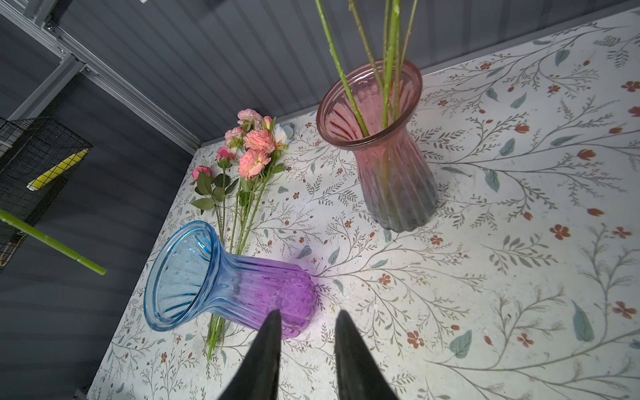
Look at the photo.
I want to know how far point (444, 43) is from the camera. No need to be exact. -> 450 mm
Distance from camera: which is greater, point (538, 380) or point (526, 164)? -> Point (526, 164)
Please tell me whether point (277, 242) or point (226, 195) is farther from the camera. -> Point (226, 195)
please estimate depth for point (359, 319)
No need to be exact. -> 326 mm
